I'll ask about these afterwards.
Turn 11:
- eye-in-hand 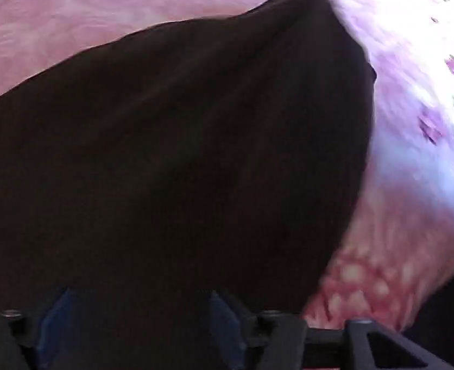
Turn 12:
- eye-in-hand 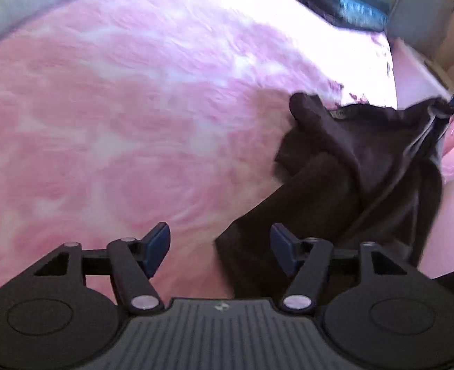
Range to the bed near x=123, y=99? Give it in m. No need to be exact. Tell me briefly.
Looks like 0.31 meters.
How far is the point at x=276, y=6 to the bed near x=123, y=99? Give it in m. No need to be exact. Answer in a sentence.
That's roughly 0.58 meters.
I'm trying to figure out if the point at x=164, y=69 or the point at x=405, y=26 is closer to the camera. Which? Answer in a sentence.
The point at x=164, y=69 is closer to the camera.
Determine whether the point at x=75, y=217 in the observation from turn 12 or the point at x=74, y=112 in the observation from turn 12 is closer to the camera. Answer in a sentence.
The point at x=75, y=217 in the observation from turn 12 is closest.
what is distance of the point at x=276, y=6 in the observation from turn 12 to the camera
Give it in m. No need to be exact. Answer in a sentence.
It's roughly 0.61 meters from the lens.
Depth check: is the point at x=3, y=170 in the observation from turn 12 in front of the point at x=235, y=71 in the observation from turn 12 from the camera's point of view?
yep
